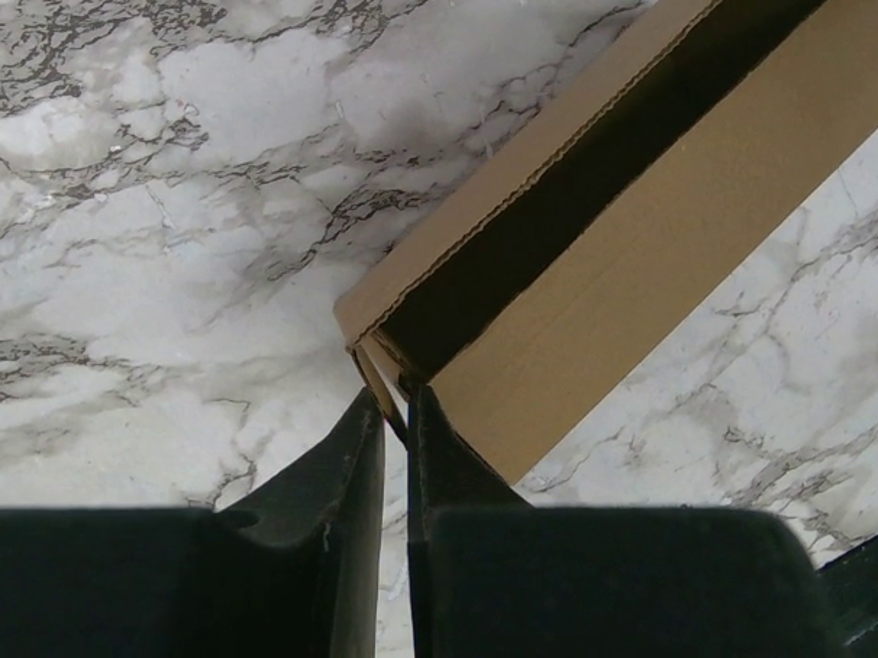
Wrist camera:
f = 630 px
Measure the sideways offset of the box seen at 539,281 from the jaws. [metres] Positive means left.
-0.037

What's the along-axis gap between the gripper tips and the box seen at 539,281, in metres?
0.033

